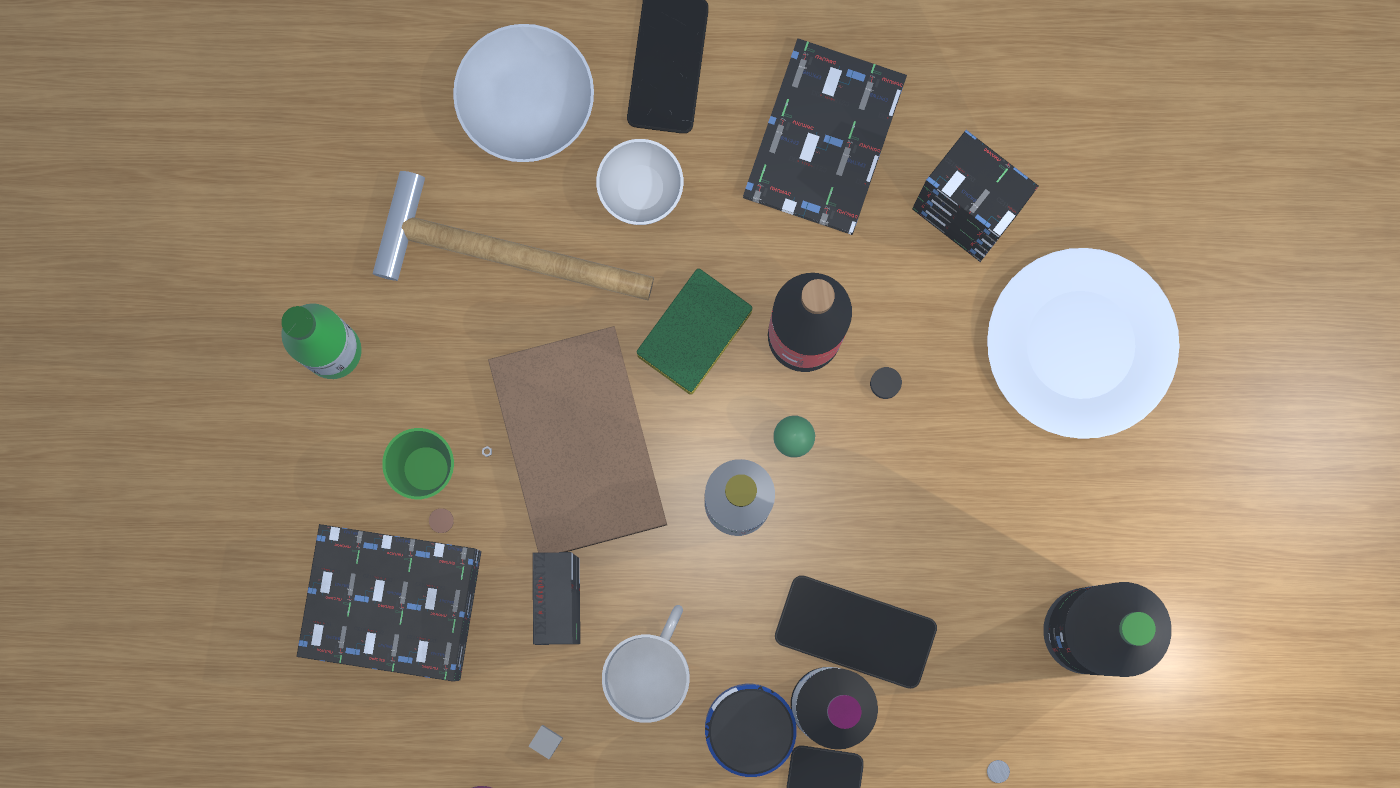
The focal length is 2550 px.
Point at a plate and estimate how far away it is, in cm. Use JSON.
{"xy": [1083, 343], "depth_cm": 262.4}
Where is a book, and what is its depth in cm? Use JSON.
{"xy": [824, 136], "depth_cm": 263.5}
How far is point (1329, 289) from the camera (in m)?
2.634
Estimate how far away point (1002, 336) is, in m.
2.614
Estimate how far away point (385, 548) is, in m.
2.529
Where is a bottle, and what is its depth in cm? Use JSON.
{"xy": [739, 497], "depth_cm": 240.1}
